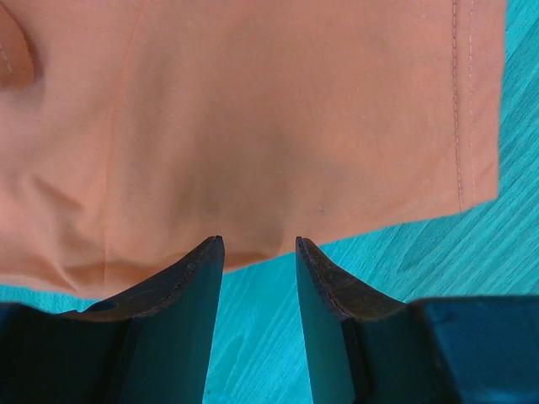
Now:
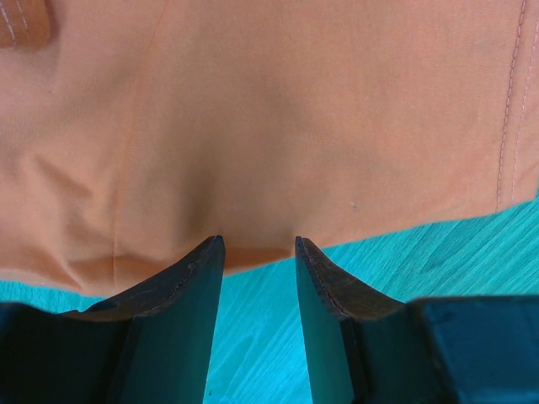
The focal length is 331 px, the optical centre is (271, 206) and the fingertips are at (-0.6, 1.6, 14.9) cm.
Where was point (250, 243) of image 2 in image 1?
[229, 247]
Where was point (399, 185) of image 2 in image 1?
[362, 189]
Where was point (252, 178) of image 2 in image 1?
[223, 187]
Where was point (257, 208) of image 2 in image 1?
[231, 215]
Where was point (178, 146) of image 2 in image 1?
[154, 162]
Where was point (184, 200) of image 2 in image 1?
[165, 210]
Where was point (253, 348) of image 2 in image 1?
[245, 347]
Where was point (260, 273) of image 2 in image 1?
[242, 275]
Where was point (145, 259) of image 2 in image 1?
[134, 264]
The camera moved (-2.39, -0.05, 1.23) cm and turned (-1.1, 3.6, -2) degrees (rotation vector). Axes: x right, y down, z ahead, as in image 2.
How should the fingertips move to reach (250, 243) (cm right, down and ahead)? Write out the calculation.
Match in image 1: (229, 247)
Lens distortion: small
Without the rotation = (229, 247) rotated by (1.1, -3.6, 2) degrees = (206, 239)
Shift in x = 206 - 250 = -44 px
Pixels from centre = 206 - 271 = -65 px
Depth = (focal length * move right - pixels from centre * move ahead) / shift = (331 * (-2.39) - (-65) * 1.23) / (-44) = (-791.09 - (-79.95)) / (-44) = -711.14 / (-44) = 16.2 cm
Right of the camera = (x - centre x) * depth / focal length = (250 - 271) * 16.2 / 331 = -1.0 cm
Down from the camera = (y - centre y) * depth / focal length = (243 - 206) * 16.2 / 331 = 1.8 cm
Offset = (right, down, depth) - fingertips = (-1.0, 1.8, 16.2) - (-0.6, 1.6, 14.9) = (-0.4, 0.2, 1.3) cm
Between the fingers? maybe
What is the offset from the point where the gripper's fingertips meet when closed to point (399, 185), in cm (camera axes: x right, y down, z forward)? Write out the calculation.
Match in image 1: (362, 189)
Lens distortion: small
Without the rotation = (362, 189) rotated by (1.1, -3.6, 2) degrees = (341, 186)
Shift in x = 341 - 399 = -58 px
Pixels from centre = 341 - 271 = 70 px
Depth = (focal length * move right - pixels from centre * move ahead) / shift = (331 * (-2.39) - 70 * 1.23) / (-58) = (-791.09 - 86.1) / (-58) = -877.19 / (-58) = 15.1 cm
Right of the camera = (x - centre x) * depth / focal length = (399 - 271) * 15.1 / 331 = 5.8 cm
Down from the camera = (y - centre y) * depth / focal length = (185 - 206) * 15.1 / 331 = -1.0 cm
Offset = (right, down, depth) - fingertips = (5.8, -1.0, 15.1) - (-0.6, 1.6, 14.9) = (6.4, -2.6, 0.2) cm
Between the fingers? no
